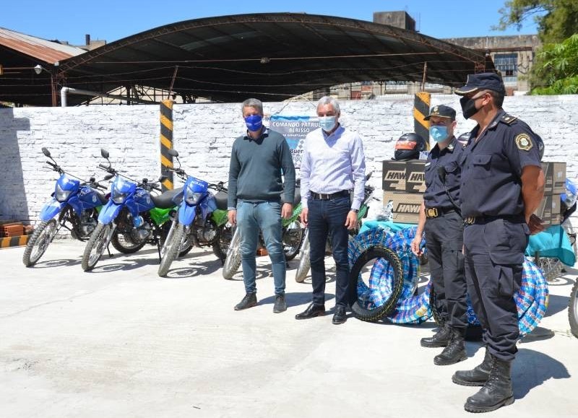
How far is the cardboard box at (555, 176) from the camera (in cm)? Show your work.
Opposite edges: (554, 161), (554, 194)
True size ≈ 32.4 cm
Size in pixels = 194 - 161 = 33 px
Focal length ≈ 620 px
Distance from the camera = focal length · true size / size in pixels = 620 · 32.4 / 33 = 608.7 cm
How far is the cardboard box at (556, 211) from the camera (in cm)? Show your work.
Opposite edges: (555, 194), (556, 224)
True size ≈ 29.1 cm
Size in pixels = √((556 - 555)² + (224 - 194)²) = 30 px
Distance from the camera = focal length · true size / size in pixels = 620 · 29.1 / 30 = 601.4 cm
